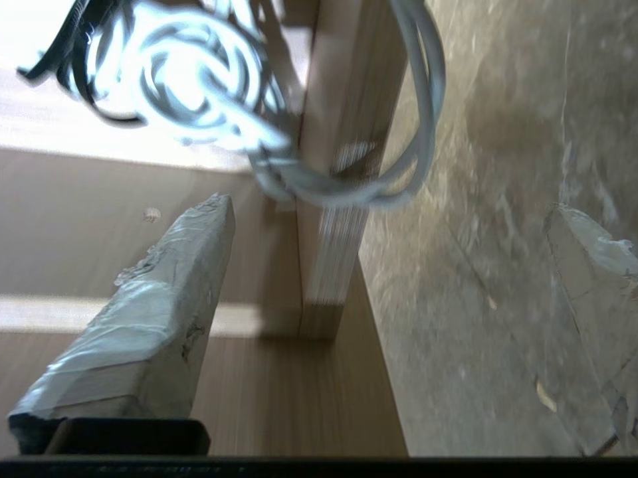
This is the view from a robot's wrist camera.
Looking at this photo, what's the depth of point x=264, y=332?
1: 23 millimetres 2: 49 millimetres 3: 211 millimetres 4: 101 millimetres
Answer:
3
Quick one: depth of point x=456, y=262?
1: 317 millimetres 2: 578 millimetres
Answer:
1
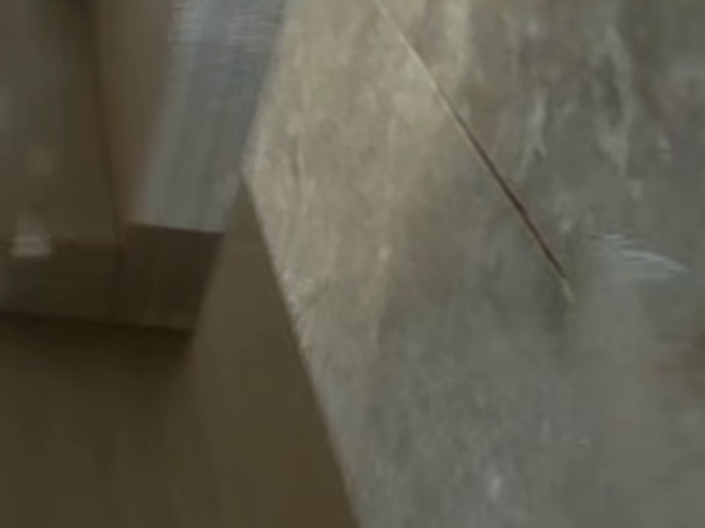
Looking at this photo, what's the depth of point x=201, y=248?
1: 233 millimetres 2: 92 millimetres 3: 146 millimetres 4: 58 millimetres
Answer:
1
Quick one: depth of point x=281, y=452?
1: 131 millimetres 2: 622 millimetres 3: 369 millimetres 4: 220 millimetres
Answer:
4
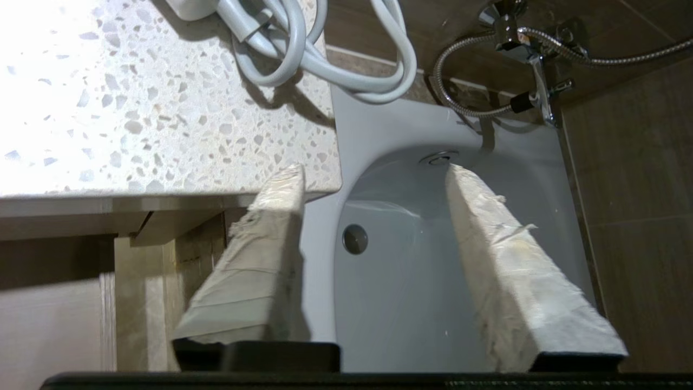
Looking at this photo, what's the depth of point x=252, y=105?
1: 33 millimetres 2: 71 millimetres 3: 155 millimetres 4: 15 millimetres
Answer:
3
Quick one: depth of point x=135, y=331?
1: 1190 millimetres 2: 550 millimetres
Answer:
2
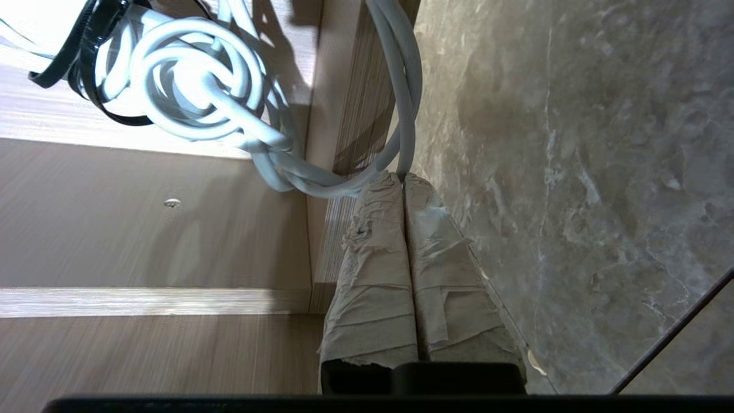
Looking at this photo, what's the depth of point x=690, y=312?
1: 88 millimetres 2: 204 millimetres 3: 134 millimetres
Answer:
3
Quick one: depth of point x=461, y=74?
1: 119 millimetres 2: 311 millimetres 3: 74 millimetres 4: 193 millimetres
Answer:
2
